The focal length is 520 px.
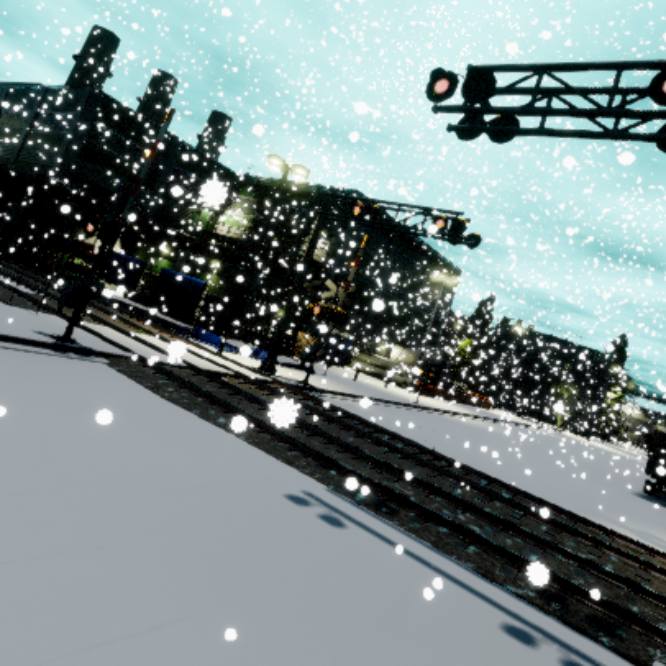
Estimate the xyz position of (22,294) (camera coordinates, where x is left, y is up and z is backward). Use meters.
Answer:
(12.59, 1.71, -22.46)

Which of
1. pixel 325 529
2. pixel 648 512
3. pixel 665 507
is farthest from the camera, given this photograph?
pixel 665 507

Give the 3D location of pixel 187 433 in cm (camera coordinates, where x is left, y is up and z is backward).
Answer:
(303, -208, -1176)

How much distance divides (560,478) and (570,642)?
59.7 ft

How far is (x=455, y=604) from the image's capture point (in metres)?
7.72

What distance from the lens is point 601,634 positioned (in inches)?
322

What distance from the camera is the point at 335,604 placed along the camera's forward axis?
6665mm

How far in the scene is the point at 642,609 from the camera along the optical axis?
31.7ft

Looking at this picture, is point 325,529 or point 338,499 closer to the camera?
point 325,529

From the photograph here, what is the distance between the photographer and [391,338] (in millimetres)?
55939

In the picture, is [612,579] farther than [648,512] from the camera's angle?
No

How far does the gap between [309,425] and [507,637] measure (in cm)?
884

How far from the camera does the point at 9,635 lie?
15.1 ft

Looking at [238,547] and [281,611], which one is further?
[238,547]

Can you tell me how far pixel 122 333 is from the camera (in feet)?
70.4

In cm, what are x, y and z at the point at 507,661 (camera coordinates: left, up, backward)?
(-212, -388, -661)

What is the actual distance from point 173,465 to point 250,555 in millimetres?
2950

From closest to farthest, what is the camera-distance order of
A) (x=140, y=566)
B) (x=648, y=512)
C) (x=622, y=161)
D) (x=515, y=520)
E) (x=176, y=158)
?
(x=622, y=161)
(x=140, y=566)
(x=515, y=520)
(x=648, y=512)
(x=176, y=158)

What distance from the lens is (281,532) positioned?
325 inches

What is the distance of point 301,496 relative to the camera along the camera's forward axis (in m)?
10.1

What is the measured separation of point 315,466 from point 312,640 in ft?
20.7

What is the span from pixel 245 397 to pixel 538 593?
10.4 meters

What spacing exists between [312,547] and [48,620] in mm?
3867
